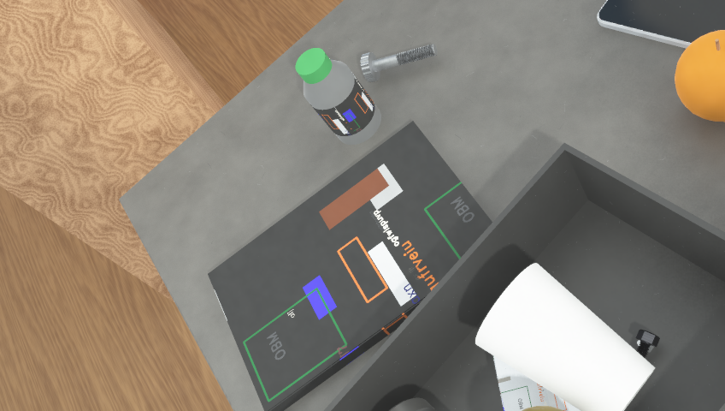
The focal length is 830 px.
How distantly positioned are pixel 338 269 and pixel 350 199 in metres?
0.070

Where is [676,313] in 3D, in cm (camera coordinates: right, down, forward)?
(21.7, 7.5, 57.8)

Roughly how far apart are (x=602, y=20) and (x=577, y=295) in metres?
0.260

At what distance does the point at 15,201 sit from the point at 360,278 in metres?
1.895

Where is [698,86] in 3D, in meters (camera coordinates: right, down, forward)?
(0.243, -0.086, 0.604)

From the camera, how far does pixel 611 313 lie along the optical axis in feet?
1.963

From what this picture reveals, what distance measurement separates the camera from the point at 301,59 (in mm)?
743

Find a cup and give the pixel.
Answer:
(562, 344)

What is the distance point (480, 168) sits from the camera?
2.359 ft

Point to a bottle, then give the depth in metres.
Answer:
(338,97), 0.745 metres

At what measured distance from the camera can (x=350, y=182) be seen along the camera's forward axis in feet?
2.495

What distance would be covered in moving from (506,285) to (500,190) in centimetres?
9.4

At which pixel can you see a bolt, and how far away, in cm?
(392, 61), 80.6 cm

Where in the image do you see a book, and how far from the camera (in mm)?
(345, 266), 714 mm

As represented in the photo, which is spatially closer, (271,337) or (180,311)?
(271,337)

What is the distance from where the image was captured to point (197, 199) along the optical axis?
85.9cm

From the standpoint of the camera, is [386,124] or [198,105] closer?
[386,124]

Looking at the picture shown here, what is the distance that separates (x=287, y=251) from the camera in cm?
75.2

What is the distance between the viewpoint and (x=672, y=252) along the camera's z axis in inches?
23.67

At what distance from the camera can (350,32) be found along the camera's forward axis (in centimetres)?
88.4

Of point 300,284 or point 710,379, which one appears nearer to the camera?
point 710,379
